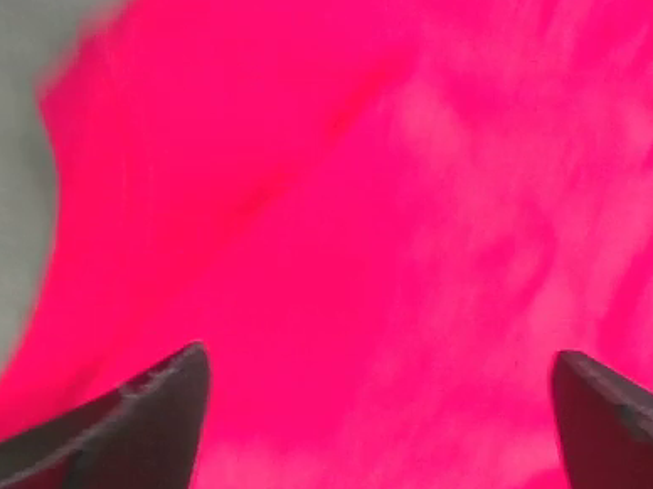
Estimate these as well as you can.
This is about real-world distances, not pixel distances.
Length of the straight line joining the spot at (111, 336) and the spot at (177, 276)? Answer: ~1 in
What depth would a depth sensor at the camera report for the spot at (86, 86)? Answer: ~8 in
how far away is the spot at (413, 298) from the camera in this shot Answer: ~10 in
